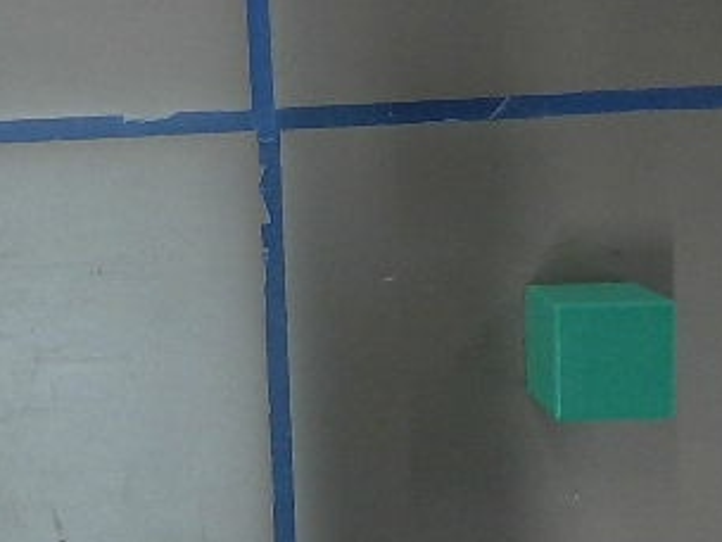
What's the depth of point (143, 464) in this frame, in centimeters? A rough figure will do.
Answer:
around 50 centimeters
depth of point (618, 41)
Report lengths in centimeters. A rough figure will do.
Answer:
around 50 centimeters
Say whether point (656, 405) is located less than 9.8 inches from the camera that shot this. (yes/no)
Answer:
no
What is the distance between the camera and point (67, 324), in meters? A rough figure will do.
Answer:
around 0.49 meters
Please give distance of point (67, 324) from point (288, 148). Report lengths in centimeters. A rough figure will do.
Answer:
around 13 centimeters
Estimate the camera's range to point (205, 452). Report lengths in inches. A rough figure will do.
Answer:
around 20 inches
